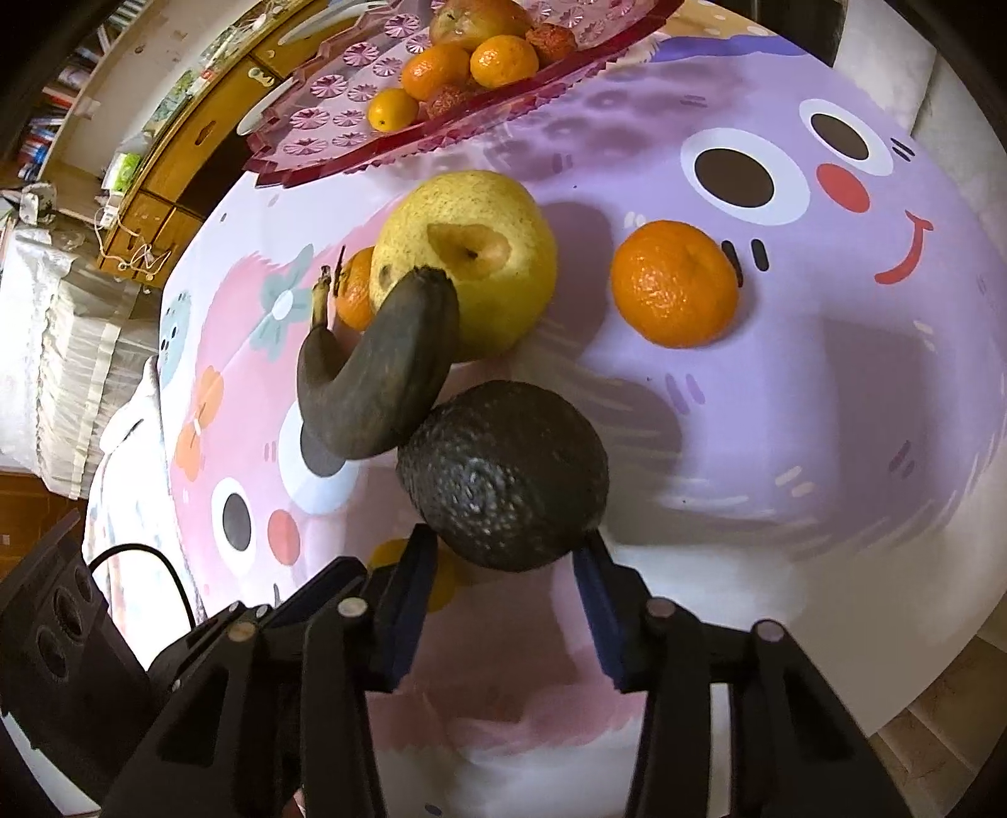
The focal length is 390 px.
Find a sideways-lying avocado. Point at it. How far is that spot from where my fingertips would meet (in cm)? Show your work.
Where the fingertips would meet: pixel (508, 539), depth ≈ 12.9 cm
Sideways-lying avocado: pixel (503, 472), depth ≈ 9.3 cm
Forward = object depth - fingertip depth = 9.3 - 12.9 = -3.6 cm
Right of the fingertips ≈ -0.1 cm
Down from the fingertips ≈ -2.7 cm
Straight-line distance = √(forward² + right² + down²) = √((-3.6)² + (-0.1)² + (-2.7)²) = 4.5 cm
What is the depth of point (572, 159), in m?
0.152
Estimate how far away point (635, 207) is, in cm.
14.0
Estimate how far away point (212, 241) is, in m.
0.278
